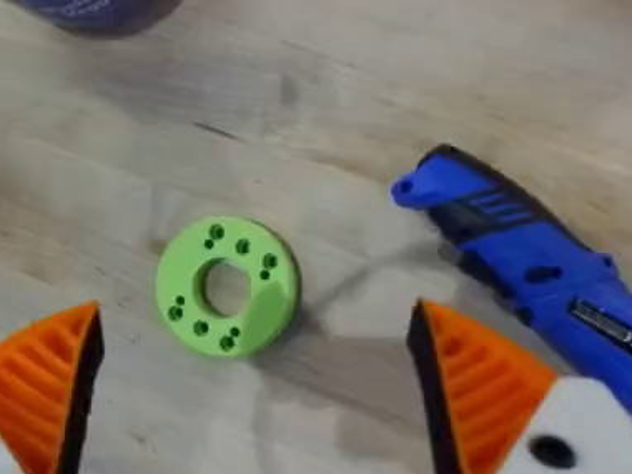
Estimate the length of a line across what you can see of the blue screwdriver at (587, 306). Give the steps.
True size ≈ 5.0 cm
Edge pixels: (552, 347), (618, 272)
Size in the image = √((618 − 552)² + (347 − 272)²) = 100 px
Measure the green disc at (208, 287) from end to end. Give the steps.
True size ≈ 8.9 cm
Edge pixels: (157, 287), (298, 287)
Size in the image = 298 − 157 = 141 px
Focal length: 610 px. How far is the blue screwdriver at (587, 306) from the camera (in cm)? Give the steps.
Depth = focal length × true size ÷ size in the image = 610 × 5.0 ÷ 100 = 30.5 cm
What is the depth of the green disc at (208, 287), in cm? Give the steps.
Depth = focal length × true size ÷ size in the image = 610 × 8.9 ÷ 141 = 38.5 cm
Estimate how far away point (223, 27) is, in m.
0.395
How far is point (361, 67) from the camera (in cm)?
37.5
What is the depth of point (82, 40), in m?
0.418
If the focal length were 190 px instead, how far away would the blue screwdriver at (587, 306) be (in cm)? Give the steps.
Depth = focal length × true size ÷ size in the image = 190 × 5.0 ÷ 100 = 9.5 cm
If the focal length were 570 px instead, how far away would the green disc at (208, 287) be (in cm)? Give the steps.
Depth = focal length × true size ÷ size in the image = 570 × 8.9 ÷ 141 = 36.0 cm
